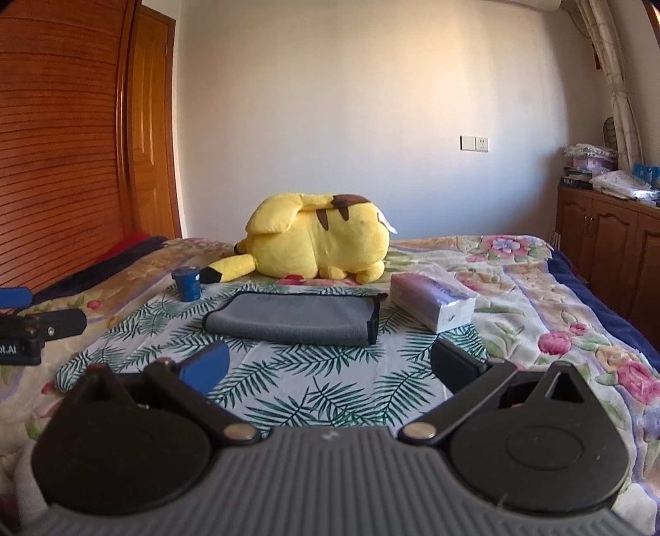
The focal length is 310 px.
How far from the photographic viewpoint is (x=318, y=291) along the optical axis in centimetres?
64.4

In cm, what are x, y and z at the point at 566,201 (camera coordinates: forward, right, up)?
(132.5, 132.8, 39.5)

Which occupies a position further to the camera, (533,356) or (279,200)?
(279,200)

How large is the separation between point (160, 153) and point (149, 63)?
2.070ft

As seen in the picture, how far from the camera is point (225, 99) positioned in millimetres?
1603

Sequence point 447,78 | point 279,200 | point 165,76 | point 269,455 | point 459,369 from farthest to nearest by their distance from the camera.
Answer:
point 165,76
point 447,78
point 279,200
point 459,369
point 269,455

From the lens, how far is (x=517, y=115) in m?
1.332

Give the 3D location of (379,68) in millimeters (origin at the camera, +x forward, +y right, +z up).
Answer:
(1410, 261, 1121)

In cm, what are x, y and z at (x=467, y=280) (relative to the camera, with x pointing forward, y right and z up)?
(70.6, 33.5, -2.3)

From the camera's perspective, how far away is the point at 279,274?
2.467 ft

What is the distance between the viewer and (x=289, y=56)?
1458 mm

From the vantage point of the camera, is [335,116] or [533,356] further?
[335,116]

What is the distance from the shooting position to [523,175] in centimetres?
144.1

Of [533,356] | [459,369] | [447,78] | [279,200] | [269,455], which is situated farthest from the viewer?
[447,78]

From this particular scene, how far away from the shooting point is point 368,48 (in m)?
1.374

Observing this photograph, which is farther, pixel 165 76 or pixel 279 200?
pixel 165 76

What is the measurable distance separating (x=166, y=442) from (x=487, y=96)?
1871mm

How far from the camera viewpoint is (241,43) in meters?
1.459

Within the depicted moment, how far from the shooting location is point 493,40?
1.199 meters

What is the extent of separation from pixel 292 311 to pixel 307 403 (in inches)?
8.95

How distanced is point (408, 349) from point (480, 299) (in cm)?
26.9

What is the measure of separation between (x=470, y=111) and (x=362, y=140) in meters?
0.641

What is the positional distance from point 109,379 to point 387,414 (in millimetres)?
299
